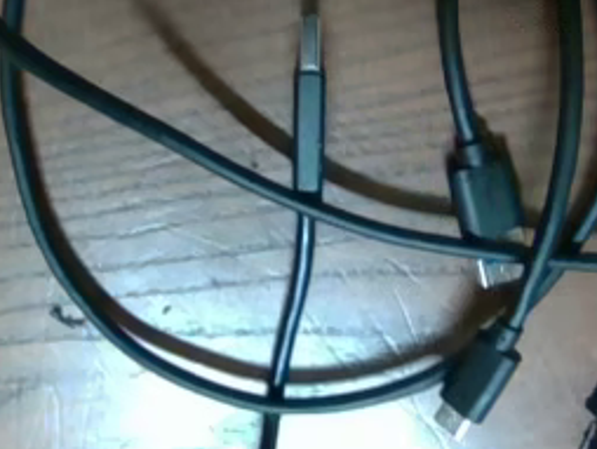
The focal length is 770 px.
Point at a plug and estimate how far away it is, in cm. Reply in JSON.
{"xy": [485, 363], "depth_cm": 18.0}
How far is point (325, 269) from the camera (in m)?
0.195
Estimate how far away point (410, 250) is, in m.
0.191
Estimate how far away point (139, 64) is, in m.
0.188
